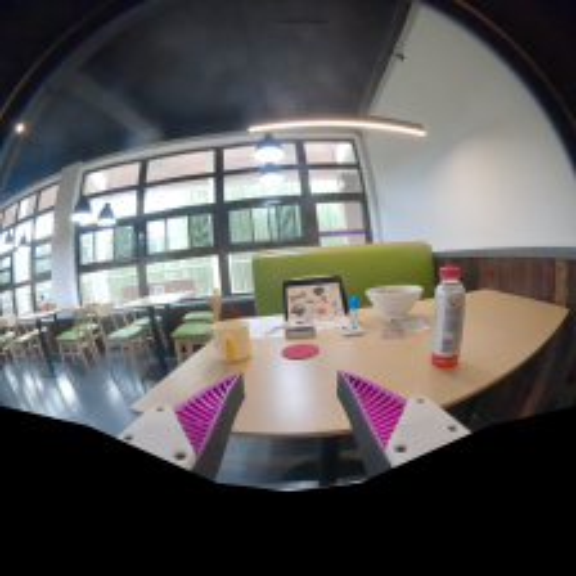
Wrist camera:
How much more depth does point (243, 263) have than the bottle at (448, 320)? Roughly is fine. Tell me briefly. Around 299cm, I think.
Tell me the distance from the viewpoint to point (289, 137). Roughly is fine. Answer in a sentence. Point (289, 137) sits about 303cm away.
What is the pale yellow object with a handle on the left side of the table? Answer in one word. Mug
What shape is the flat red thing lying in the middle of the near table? It is round, like a flat disc.
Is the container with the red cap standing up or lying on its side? Standing upright
Is the camera closer to the table at (309, 387) than to point (299, 219)? yes
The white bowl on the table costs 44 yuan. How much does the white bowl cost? The white bowl costs 44 yuan.
From this vantage point, how far off is point (309, 250)? Roughly is fine. Tell me briefly. Looks like 151cm.
